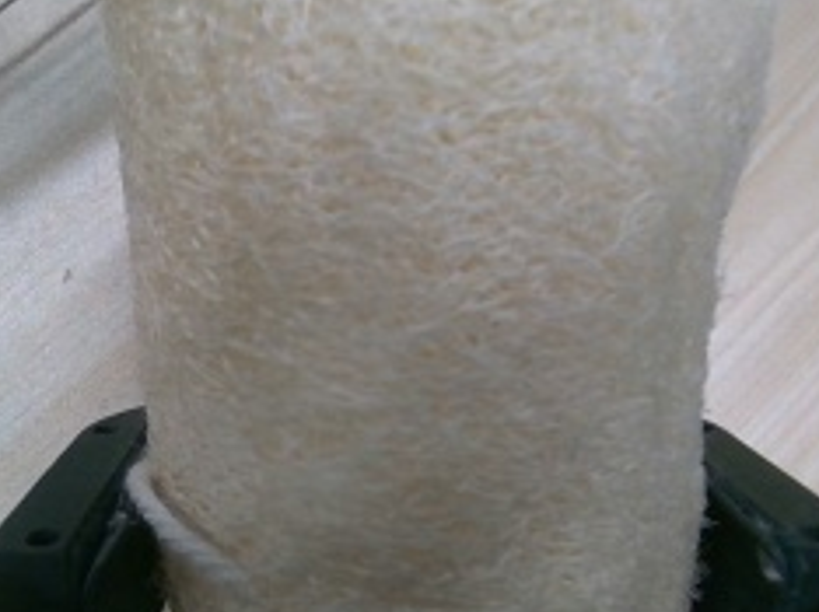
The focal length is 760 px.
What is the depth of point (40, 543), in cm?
7.0
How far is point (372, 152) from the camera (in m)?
0.052
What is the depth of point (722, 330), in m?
0.172
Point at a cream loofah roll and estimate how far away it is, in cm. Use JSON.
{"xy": [432, 162], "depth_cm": 5.2}
